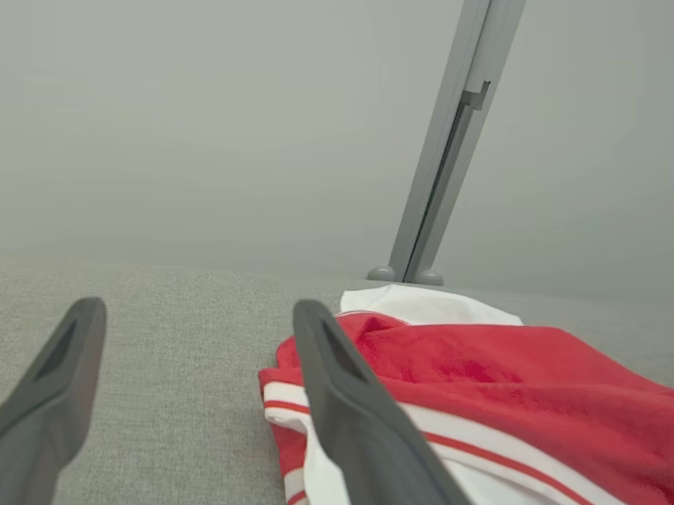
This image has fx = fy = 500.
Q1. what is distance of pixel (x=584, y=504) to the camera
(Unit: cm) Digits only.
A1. 20.6

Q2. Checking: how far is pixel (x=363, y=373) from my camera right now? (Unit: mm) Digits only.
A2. 86

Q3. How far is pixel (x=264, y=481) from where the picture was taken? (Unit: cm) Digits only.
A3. 21.5

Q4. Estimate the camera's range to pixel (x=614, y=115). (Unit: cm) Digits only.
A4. 71.6

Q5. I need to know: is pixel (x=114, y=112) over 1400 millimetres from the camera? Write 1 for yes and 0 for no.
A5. 0

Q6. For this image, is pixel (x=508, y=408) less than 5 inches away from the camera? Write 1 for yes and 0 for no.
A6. 0

